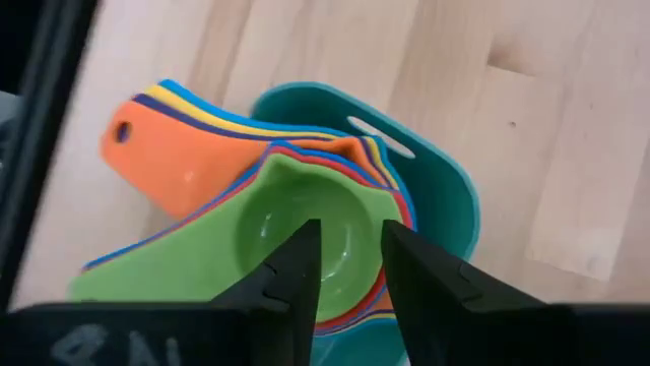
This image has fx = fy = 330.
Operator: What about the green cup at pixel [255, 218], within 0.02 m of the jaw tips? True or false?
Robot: False.
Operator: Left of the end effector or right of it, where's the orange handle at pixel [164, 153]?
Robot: Looks like left.
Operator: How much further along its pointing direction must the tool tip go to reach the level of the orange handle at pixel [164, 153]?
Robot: 0.039 m in the pointing direction.
